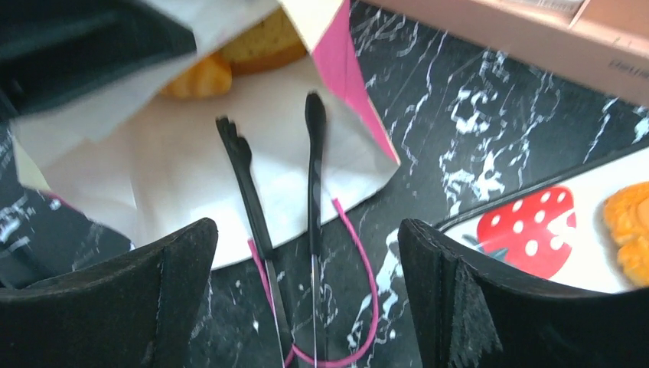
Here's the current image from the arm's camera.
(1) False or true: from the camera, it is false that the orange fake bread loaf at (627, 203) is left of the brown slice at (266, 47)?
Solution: true
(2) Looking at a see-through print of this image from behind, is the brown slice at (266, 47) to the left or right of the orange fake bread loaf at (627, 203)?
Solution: right
